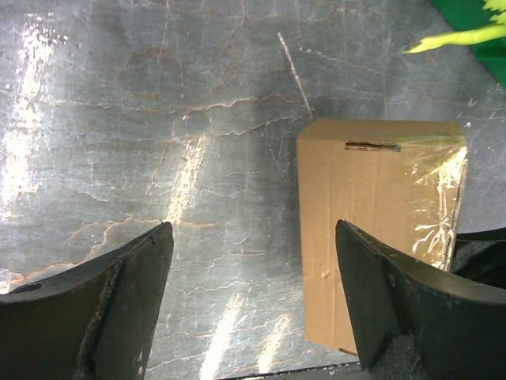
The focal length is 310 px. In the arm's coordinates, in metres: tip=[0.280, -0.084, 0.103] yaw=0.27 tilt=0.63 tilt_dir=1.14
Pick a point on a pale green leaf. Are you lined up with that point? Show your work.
Pale green leaf: at (458, 38)
Where the gripper would land if lowered vertically: (199, 171)
Gap right in the image ≈ 0.135 m
Gap up in the image ≈ 0.087 m
Image right, in the arm's axes = (cos(yaw), sin(yaw)) = (cos(0.27), sin(0.27)) = (0.964, 0.267)
Image up, in the arm's axes = (-sin(yaw), cos(yaw)) = (-0.267, 0.964)
Move = gap right × image right + gap up × image up = 0.135 × (0.964, 0.267) + 0.087 × (-0.267, 0.964) = (0.107, 0.120) m
Goal = tip + move = (0.280, -0.084) + (0.107, 0.120) = (0.387, 0.036) m
Distance to move = √(0.107² + 0.120²) = 0.161 m
Lined up (within 0.02 m)? 0.161 ≥ 0.02, so no
